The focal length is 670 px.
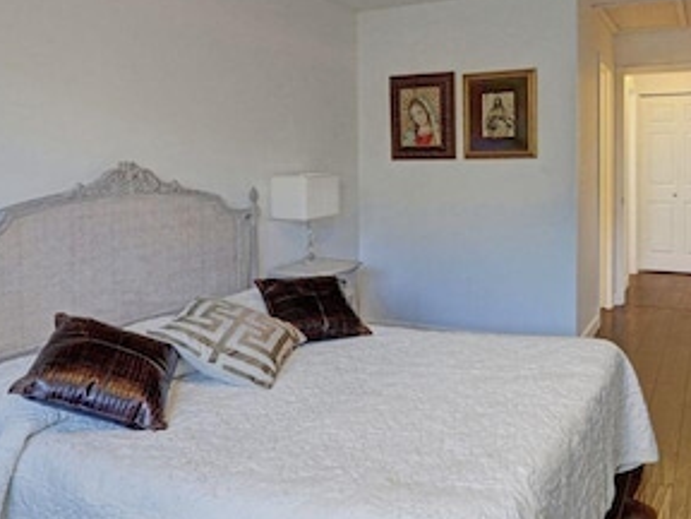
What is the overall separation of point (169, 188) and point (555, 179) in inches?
99.5

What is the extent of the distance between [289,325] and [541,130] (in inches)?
93.4

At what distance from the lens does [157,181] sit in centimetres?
338

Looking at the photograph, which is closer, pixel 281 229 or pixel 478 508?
pixel 478 508

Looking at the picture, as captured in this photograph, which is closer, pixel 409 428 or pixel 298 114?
pixel 409 428

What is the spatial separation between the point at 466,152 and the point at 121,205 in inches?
98.7

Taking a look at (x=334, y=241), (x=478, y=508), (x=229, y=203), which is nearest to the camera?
(x=478, y=508)

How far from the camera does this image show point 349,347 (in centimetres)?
311

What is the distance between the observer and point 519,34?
4380 millimetres

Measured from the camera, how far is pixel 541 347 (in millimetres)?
2865

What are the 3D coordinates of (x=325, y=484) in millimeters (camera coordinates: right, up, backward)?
(-39, -562, -1824)

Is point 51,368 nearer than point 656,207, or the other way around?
point 51,368

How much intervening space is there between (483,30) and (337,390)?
305cm

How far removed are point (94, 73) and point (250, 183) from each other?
118cm

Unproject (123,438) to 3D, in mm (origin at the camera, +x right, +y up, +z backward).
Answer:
(-662, -529, -2241)

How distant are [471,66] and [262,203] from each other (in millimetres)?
1807

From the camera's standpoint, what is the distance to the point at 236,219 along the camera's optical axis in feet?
12.7

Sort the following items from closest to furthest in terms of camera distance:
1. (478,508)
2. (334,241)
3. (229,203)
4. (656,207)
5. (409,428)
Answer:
(478,508), (409,428), (229,203), (334,241), (656,207)

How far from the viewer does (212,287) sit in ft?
12.3

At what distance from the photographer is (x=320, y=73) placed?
4632 millimetres

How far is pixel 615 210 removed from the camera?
6029 mm

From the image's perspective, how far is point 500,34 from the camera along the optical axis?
4.46 m

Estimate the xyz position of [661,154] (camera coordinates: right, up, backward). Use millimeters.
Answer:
(3822, 1257, -7576)
